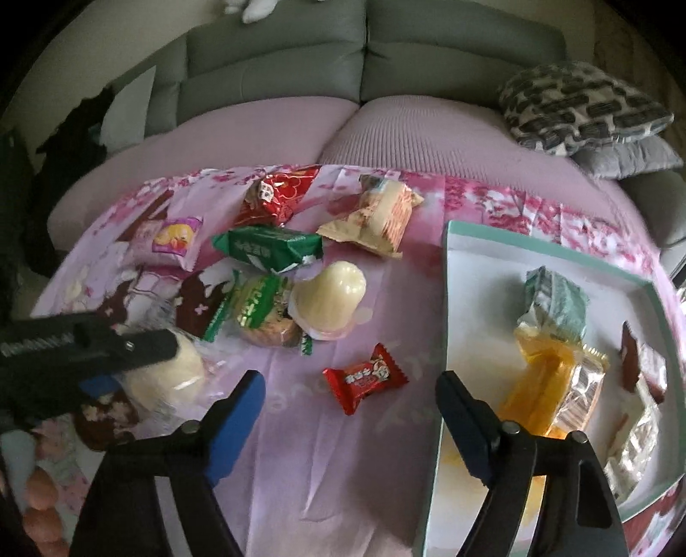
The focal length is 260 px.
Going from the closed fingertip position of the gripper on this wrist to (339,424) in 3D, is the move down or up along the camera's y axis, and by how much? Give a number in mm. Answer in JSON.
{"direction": "down", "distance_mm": 34}

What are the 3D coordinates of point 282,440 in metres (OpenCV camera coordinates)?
(-0.039, 0.081, 0.136)

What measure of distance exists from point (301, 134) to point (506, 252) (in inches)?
17.78

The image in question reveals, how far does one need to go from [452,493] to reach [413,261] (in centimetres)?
17.0

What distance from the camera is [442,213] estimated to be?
0.784 ft

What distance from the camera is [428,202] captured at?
0.249 m

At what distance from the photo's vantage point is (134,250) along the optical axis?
198 millimetres

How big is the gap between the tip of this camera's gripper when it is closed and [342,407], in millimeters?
22

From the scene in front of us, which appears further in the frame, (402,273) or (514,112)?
(514,112)

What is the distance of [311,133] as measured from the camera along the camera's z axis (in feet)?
1.509

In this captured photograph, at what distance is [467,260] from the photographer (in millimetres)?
207

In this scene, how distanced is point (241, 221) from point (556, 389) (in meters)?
0.279

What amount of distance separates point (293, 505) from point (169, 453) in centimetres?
9.2

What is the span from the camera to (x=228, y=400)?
0.085m

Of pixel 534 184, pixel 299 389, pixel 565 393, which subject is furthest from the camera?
pixel 534 184

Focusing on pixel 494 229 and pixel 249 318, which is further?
pixel 494 229

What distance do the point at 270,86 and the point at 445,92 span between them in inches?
22.74

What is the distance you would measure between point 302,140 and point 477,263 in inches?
16.32

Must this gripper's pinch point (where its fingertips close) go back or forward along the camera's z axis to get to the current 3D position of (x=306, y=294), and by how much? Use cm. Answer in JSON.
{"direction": "forward", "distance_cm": 3.1}

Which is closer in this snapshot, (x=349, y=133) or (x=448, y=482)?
(x=448, y=482)

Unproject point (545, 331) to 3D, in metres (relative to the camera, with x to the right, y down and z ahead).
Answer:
(0.134, 0.020, 0.141)

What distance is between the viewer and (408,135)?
37.6 centimetres

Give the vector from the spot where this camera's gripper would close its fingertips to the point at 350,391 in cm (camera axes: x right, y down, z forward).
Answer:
(0.0, 1.2, 0.9)

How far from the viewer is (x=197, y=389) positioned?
13.4 centimetres

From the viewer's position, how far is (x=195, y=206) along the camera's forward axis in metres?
0.273

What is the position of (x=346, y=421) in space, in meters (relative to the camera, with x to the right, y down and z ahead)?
(-0.001, 0.069, 0.142)

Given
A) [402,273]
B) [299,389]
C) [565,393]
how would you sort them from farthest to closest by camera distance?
[402,273], [299,389], [565,393]
